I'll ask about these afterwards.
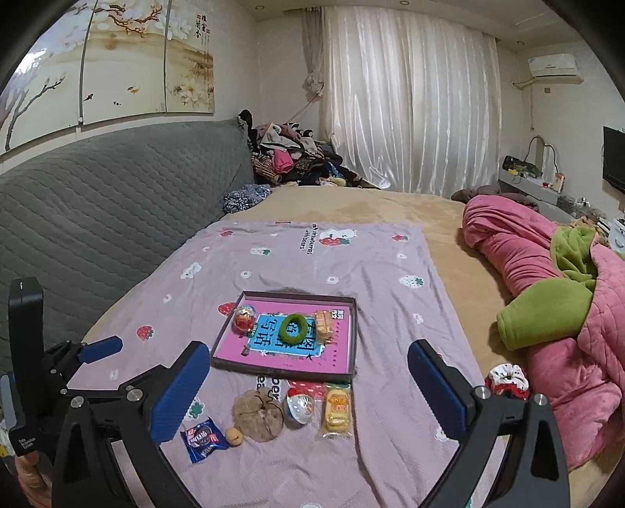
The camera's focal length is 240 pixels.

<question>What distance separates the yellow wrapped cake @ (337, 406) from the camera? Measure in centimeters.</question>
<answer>Roughly 36.0 cm.</answer>
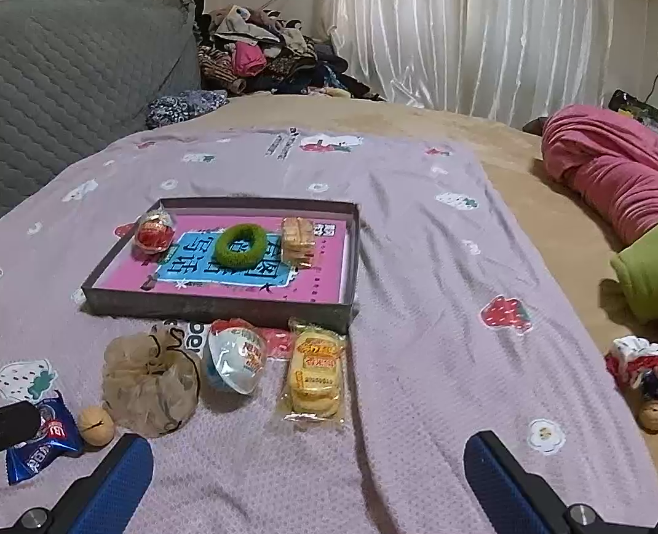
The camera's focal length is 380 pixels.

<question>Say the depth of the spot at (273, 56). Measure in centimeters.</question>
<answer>Roughly 175.9 cm from the viewpoint.</answer>
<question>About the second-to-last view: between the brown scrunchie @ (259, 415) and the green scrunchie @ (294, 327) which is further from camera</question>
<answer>The green scrunchie sits farther back.</answer>
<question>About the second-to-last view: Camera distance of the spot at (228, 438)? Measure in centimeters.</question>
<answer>It's about 31.0 cm away.</answer>
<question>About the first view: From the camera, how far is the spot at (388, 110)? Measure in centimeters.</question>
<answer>Approximately 201.6 cm.</answer>
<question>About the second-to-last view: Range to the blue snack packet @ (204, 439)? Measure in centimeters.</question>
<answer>The blue snack packet @ (204, 439) sits about 30.6 cm away.</answer>
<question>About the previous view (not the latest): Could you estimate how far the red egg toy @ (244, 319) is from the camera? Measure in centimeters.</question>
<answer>Its depth is about 53.9 cm.</answer>
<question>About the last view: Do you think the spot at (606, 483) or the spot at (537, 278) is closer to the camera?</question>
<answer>The spot at (606, 483) is closer to the camera.</answer>
